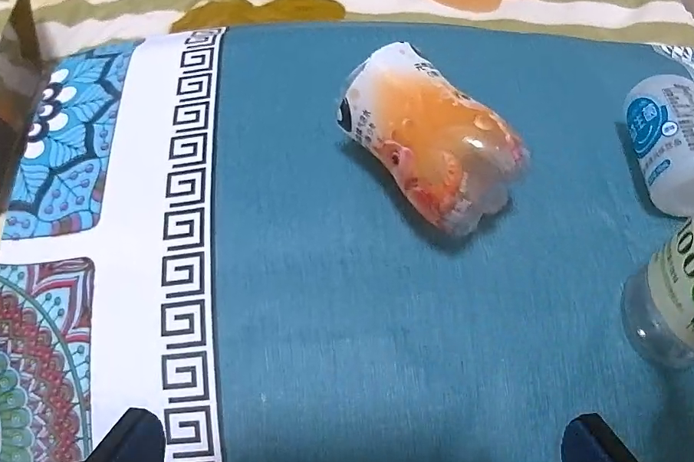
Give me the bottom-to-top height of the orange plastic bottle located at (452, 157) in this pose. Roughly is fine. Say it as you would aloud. fifty-eight millimetres
